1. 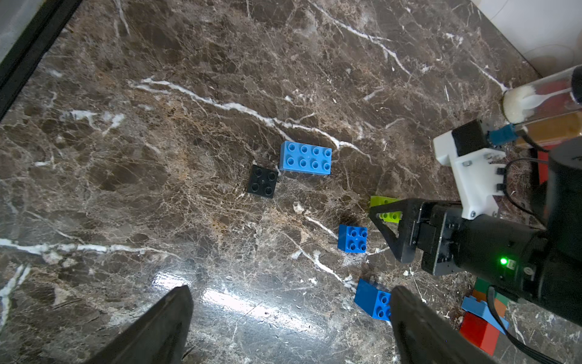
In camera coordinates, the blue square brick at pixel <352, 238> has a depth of 267 millimeters.
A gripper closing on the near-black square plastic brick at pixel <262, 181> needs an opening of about 31 millimeters.
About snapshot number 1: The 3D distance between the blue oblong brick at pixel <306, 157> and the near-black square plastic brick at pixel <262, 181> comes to 61 millimeters.
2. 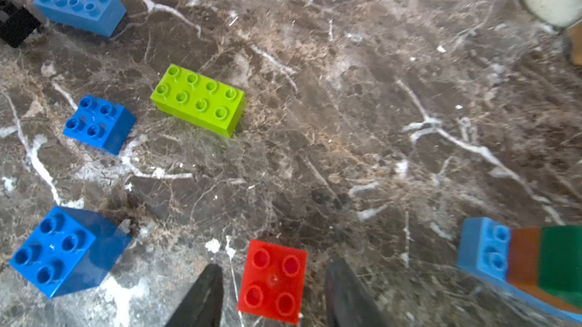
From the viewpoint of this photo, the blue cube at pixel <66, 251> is 130 millimeters away.
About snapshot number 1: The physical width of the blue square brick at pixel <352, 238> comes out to 38 millimeters.
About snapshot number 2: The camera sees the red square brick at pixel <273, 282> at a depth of 132 millimeters.
